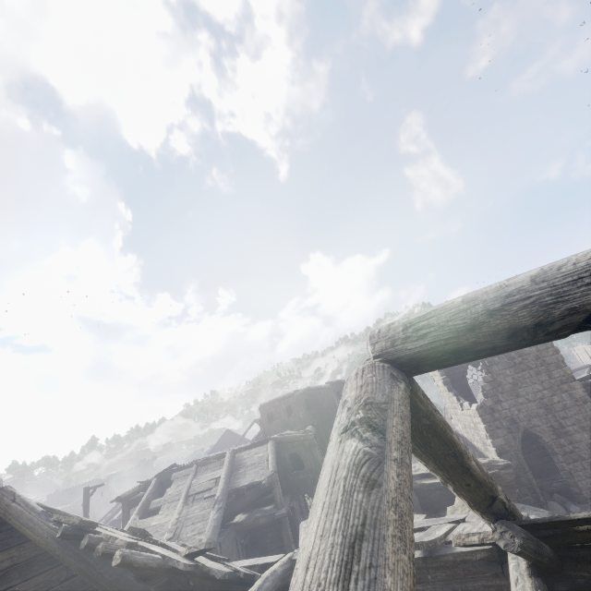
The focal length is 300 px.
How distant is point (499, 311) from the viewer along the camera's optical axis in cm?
180

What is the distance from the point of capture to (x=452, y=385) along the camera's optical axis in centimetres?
2330

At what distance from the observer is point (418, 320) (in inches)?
83.8

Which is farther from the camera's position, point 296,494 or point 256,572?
point 296,494

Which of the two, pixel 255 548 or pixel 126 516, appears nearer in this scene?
pixel 255 548

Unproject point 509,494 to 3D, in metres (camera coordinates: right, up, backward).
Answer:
(10.81, -10.06, -14.95)

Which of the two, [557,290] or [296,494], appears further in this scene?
[296,494]

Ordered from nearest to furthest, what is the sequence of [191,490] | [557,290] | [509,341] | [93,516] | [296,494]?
[557,290], [509,341], [191,490], [296,494], [93,516]

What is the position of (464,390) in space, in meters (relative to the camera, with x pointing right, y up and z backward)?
(13.14, -7.38, -23.05)

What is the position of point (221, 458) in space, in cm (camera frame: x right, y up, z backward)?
(-432, -946, -1716)

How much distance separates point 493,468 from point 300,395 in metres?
15.5

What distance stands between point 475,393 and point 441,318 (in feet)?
280

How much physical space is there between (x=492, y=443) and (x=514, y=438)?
4.18 ft

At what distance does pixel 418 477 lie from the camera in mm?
16641

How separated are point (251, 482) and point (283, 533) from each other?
8.59ft

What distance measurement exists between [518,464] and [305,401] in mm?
16347

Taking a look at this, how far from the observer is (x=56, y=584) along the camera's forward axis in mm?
6711

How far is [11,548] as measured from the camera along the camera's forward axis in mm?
6445

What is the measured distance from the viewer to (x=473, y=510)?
3.65 metres

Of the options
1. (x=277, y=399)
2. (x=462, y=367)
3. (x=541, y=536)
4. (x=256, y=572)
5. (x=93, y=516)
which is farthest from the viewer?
(x=93, y=516)

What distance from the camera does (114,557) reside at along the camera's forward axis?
485 cm

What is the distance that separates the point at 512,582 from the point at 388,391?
4.52 metres

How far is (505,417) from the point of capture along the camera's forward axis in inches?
680
